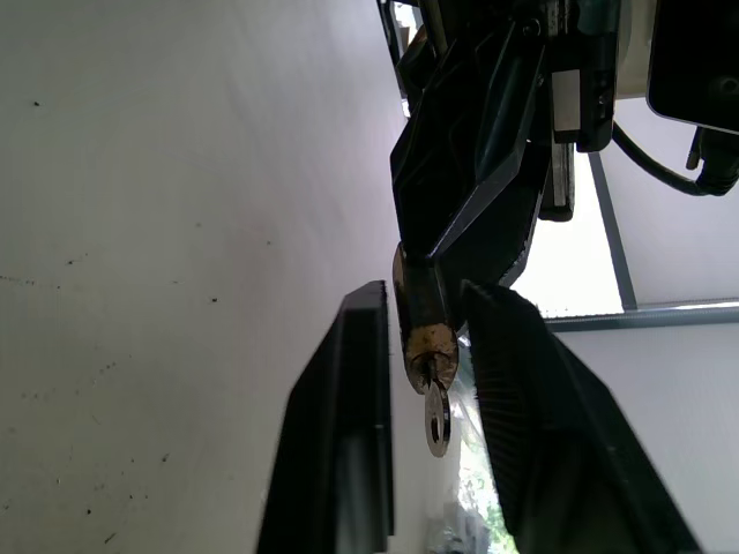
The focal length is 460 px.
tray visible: No
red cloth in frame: No
